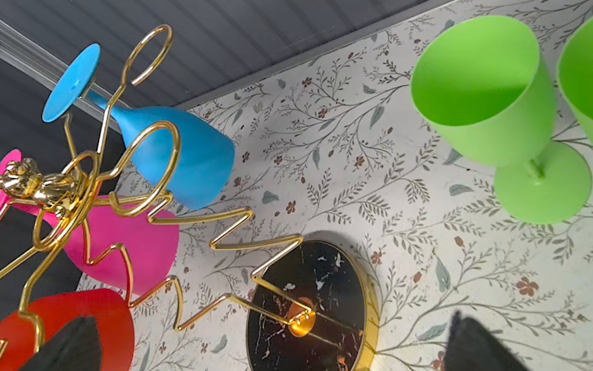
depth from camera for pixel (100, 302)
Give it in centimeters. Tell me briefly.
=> Measured from the camera, pixel (100, 302) is 36.8 cm away.
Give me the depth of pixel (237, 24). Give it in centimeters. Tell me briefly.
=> The camera sees pixel (237, 24) at a depth of 68.1 cm.
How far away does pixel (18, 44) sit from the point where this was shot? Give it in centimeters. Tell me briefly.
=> The distance between the lens and pixel (18, 44) is 80.2 cm.
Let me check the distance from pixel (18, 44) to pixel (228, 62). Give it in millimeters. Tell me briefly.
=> The straight-line distance between pixel (18, 44) and pixel (228, 62) is 438 mm.
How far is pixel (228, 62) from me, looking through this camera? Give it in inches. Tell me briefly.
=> Seen from the camera, pixel (228, 62) lies at a depth of 30.5 in.
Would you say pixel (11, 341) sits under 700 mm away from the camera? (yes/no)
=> Yes
